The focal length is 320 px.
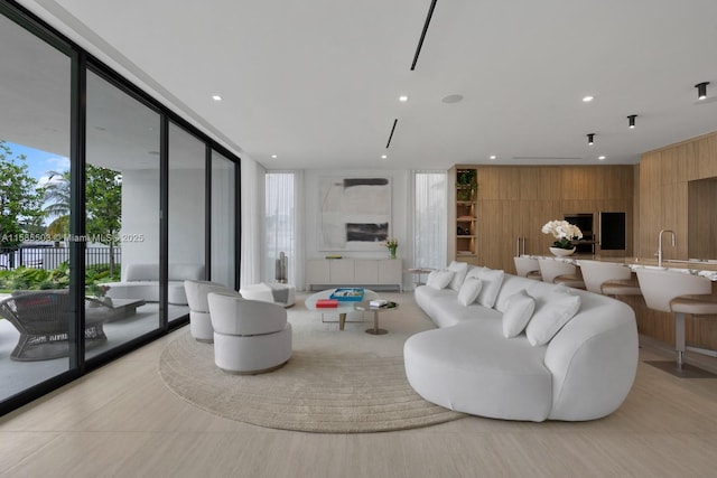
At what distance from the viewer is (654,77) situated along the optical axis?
321cm

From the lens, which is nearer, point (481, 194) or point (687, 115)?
point (687, 115)

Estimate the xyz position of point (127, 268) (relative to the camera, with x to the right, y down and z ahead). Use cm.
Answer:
(-247, 31, 344)

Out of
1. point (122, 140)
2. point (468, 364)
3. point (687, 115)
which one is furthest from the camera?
point (687, 115)

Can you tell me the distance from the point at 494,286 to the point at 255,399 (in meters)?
2.83

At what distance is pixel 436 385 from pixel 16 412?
2.88 meters

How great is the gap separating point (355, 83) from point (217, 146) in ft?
10.6

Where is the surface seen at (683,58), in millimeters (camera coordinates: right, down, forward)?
(2893, -1603, 2861)

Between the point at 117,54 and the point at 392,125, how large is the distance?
3.17 meters

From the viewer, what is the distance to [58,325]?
265 centimetres

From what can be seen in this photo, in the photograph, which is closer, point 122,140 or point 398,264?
point 122,140

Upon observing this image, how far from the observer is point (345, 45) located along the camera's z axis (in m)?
2.70

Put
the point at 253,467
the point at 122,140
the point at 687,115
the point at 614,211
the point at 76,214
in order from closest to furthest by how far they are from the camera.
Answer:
the point at 253,467 < the point at 76,214 < the point at 122,140 < the point at 687,115 < the point at 614,211

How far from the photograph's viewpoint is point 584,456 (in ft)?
5.84

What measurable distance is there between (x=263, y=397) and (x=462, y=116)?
13.1 feet

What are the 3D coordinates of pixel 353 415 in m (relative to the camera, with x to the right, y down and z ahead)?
(-0.03, 1.19, 2.16)

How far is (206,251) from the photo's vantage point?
16.4 ft

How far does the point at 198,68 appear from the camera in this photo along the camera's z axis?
10.2 ft

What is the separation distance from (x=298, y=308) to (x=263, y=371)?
2.69 m

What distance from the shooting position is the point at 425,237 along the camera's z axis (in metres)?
7.48

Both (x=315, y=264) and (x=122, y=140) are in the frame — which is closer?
(x=122, y=140)

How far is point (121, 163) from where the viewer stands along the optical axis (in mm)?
3418

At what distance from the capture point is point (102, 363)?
303 centimetres
